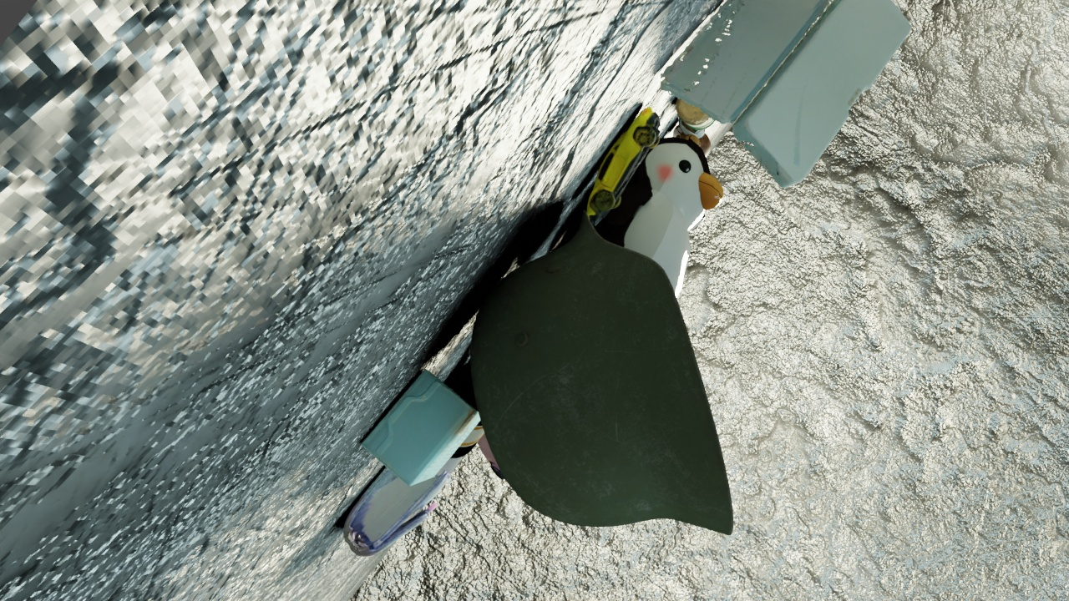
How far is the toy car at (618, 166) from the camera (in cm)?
63.4
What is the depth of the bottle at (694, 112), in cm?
82.3
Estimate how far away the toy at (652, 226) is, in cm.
76.5
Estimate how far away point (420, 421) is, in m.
0.616
